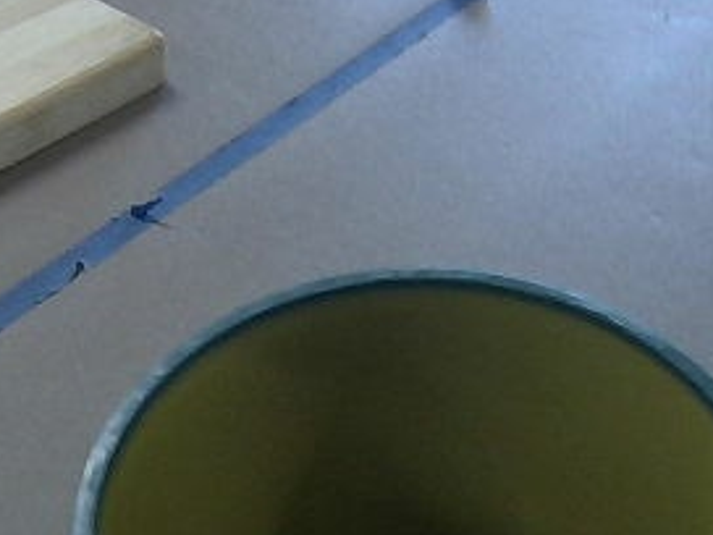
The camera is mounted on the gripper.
What depth does the camera see the surface at (171, 331) at? Round it. It's roughly 12 inches from the lens.
What depth does the camera see the surface at (27, 224) at? Round it. It's roughly 13 inches from the lens.
What depth does the camera see the surface at (158, 292) at? Round it. It's roughly 13 inches from the lens.
